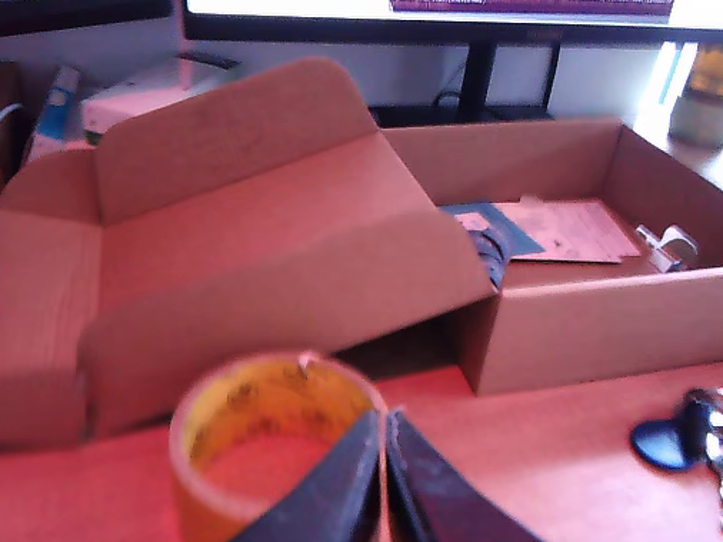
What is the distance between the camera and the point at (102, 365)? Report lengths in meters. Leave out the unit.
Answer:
0.274
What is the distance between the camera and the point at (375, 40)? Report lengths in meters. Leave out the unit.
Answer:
0.481
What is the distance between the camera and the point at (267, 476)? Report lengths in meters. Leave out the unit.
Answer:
0.287
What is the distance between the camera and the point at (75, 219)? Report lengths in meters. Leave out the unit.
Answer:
0.435
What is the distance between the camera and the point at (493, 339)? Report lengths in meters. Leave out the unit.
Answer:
0.315
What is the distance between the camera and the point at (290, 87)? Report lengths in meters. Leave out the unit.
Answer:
0.422
